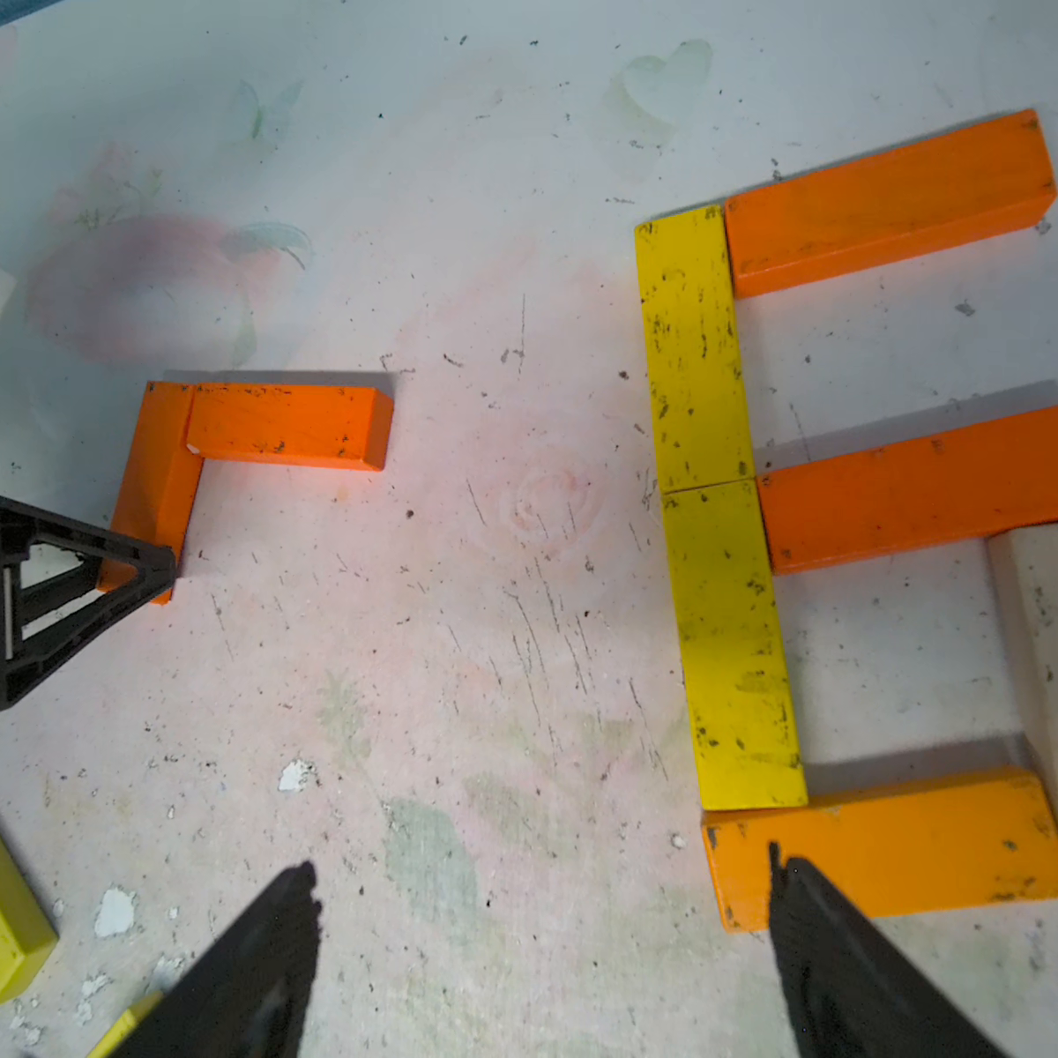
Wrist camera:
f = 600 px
Question: The yellow building block seen at (701, 428): how wide (cm)?
Answer: 2.9 centimeters.

Question: How long is the yellow building block seen at (701, 428) in actual size (cm)?
Answer: 9.0 centimeters.

Question: Tell me the distance from the viewpoint to the yellow building block seen at (701, 428). Answer in cm.
Answer: 19.2 centimeters.

Question: If I'm looking through this camera, how far away is the bottom orange block seen at (954, 843) (cm)?
Answer: 15.6 centimeters.

